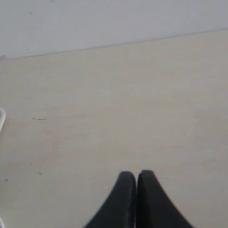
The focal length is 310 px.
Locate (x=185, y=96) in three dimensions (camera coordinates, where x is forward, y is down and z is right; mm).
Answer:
(483, -27, 112)

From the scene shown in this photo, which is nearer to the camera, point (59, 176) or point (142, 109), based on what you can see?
point (59, 176)

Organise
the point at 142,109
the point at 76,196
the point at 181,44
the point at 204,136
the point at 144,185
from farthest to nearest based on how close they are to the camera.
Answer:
the point at 181,44 > the point at 142,109 > the point at 204,136 > the point at 76,196 > the point at 144,185

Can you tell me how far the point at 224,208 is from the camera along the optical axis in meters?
0.307

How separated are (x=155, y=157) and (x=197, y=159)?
50 millimetres

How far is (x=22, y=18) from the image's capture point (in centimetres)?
65.4

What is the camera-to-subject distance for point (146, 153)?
390 millimetres

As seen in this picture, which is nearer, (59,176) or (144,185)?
(144,185)

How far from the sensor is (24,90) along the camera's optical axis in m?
0.578

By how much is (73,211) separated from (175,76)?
0.997 ft

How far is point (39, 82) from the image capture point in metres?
0.596

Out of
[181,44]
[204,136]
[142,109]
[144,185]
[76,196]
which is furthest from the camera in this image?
[181,44]

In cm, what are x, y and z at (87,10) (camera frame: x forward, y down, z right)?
(64.7, -21.2, -5.5)

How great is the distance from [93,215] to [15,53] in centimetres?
47.9

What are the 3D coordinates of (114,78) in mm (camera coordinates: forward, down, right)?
(567, -64, 1)

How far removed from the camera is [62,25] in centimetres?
66.6

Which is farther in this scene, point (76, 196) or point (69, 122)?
point (69, 122)

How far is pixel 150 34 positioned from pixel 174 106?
272 millimetres

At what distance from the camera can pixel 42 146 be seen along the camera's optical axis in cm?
43.5

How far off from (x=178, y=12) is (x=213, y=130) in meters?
0.345

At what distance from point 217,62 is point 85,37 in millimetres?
287

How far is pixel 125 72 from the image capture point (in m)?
0.582

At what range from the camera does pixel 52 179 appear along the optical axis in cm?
38.0
